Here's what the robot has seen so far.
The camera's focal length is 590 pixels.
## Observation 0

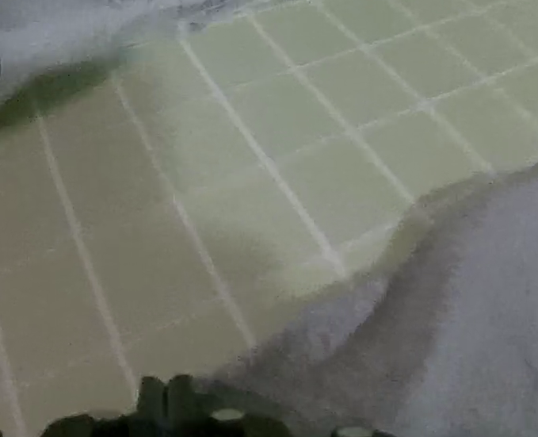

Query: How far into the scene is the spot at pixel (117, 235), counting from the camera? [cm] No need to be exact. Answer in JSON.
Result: {"estimate_cm": 21}
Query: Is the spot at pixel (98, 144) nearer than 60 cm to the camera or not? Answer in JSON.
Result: {"estimate": true}
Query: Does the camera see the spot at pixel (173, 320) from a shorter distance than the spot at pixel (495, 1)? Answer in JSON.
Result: {"estimate": true}
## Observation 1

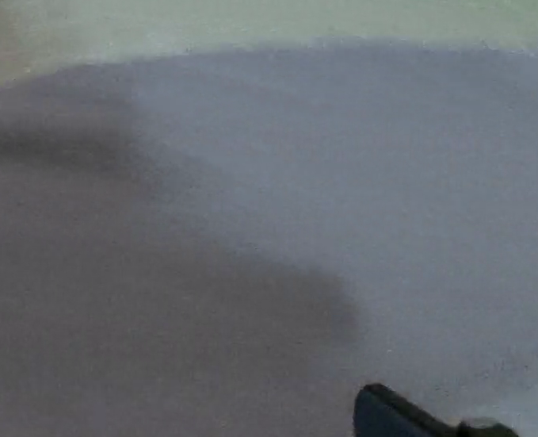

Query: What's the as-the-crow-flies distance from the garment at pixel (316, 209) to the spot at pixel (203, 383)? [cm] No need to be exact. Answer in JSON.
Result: {"estimate_cm": 9}
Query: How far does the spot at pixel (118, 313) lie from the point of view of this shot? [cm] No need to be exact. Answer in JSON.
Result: {"estimate_cm": 21}
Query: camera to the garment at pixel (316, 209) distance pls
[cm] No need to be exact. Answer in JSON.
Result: {"estimate_cm": 25}
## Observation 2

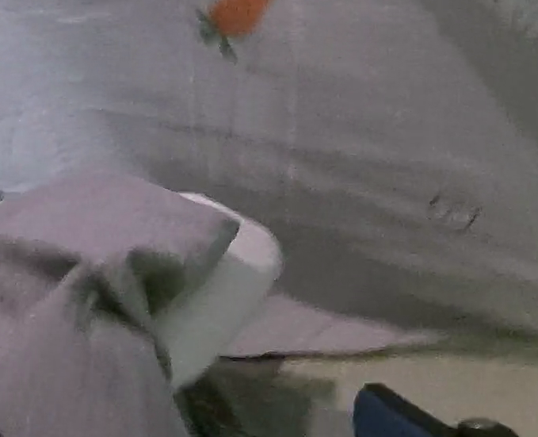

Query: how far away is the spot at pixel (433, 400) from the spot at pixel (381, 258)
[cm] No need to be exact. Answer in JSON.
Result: {"estimate_cm": 11}
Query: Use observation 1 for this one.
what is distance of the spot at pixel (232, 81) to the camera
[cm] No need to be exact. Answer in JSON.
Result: {"estimate_cm": 30}
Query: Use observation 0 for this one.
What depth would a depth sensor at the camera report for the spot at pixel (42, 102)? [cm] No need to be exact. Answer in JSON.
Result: {"estimate_cm": 26}
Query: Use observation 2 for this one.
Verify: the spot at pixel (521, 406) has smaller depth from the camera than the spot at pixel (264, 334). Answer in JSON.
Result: {"estimate": true}
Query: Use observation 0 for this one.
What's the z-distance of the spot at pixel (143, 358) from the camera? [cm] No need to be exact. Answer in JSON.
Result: {"estimate_cm": 18}
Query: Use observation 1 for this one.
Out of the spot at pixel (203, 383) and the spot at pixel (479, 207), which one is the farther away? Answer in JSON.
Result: {"estimate": "spot at pixel (479, 207)"}
